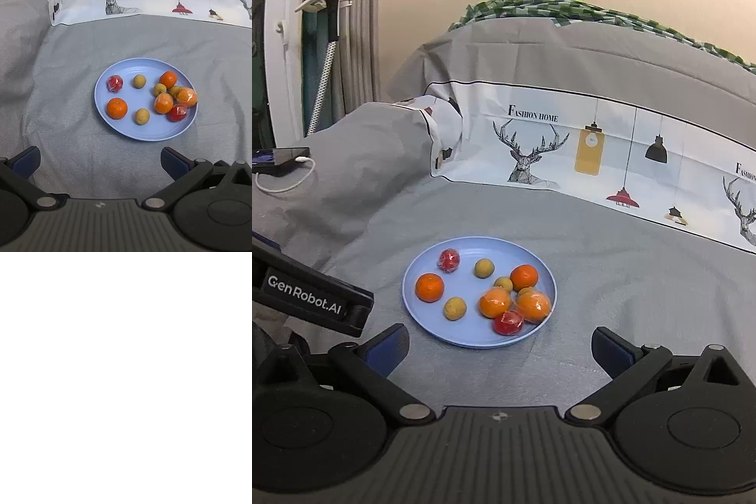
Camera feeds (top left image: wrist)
Q: Find the true width of the wrapped red fruit seen at column 115, row 84. (in centimetres) Format: JSON
A: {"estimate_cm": 3.2}
Q: Tell me the distance from the viewpoint to the round blue plate seen at column 127, row 129. (in centimetres) Format: JSON
A: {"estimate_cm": 32.1}
Q: i need the depth for the grey bedspread seen at column 231, row 77
(in centimetres) Format: JSON
A: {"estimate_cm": 37.9}
Q: What's the z-distance of the bare orange seen at column 117, row 108 from the camera, in centimetres? Format: JSON
A: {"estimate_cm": 32.2}
Q: Find the distance between the wrapped red fruit seen at column 115, row 84 and the camera. (in centimetres) Format: JSON
A: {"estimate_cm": 35.6}
Q: how far is it the grey bedspread seen at column 231, row 77 to the round blue plate seen at column 127, row 129
(in centimetres) Format: JSON
A: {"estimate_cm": 30.9}
